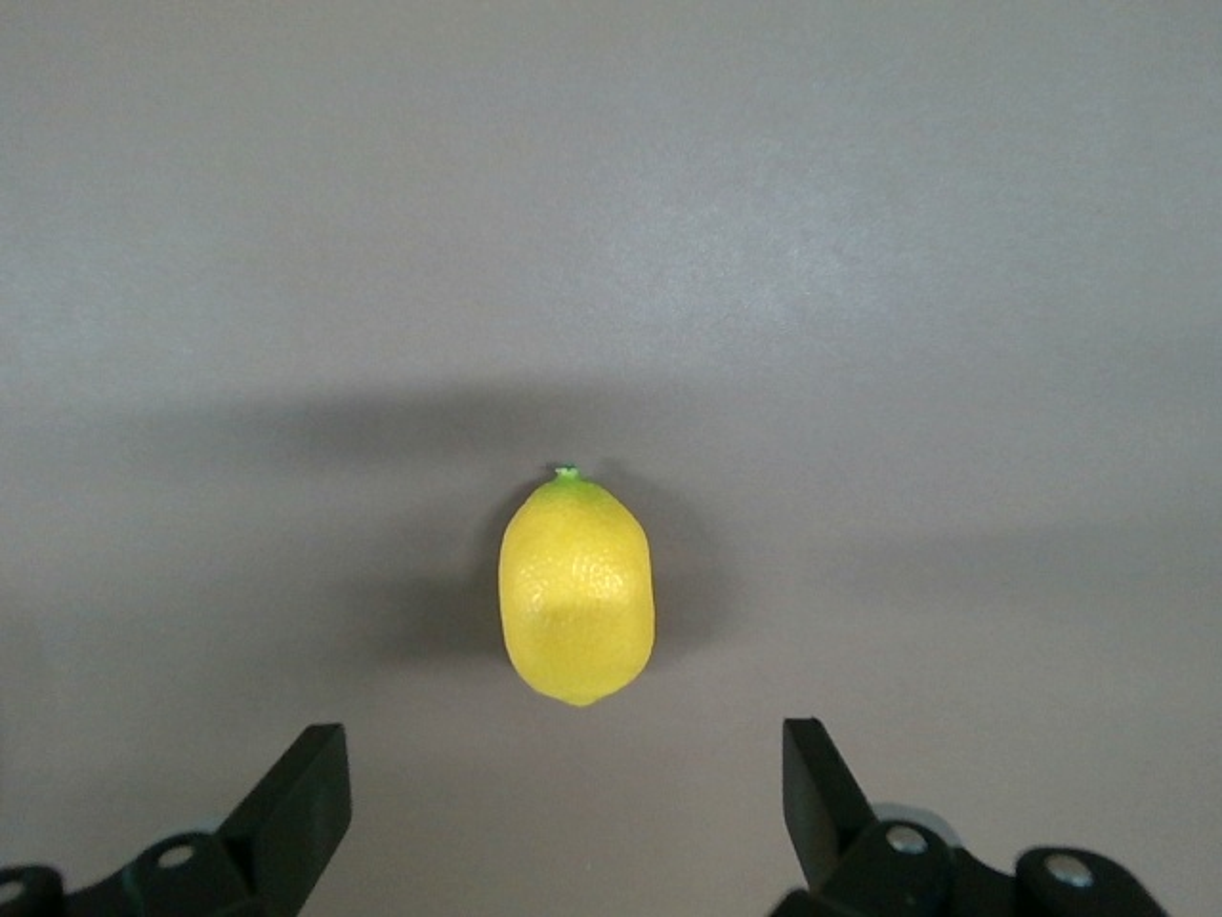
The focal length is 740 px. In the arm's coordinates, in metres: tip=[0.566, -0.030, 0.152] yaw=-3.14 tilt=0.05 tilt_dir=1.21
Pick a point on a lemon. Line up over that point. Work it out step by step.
Lemon: pixel (577, 591)
Going straight down, the gripper lands at: (587, 583)
Offset right in the image ~ -0.003 m
Offset up in the image ~ -0.002 m
Image right, in the arm's axes = (cos(yaw), sin(yaw)) = (cos(-3.14), sin(-3.14)) = (-1.000, -0.002)
Image up, in the arm's axes = (-sin(yaw), cos(yaw)) = (0.002, -1.000)
Move = offset right * image right + offset up * image up = -0.003 * (-1.000, -0.002) + (-0.002) * (0.002, -1.000) = (0.003, 0.002) m
New position = tip + move = (0.566, -0.030) + (0.003, 0.002) = (0.569, -0.028) m
Distance to move = sqrt(0.003**2 + 0.002**2) = 0.004 m
Lined up already (within 0.02 m)? 0.004 < 0.02, so yes
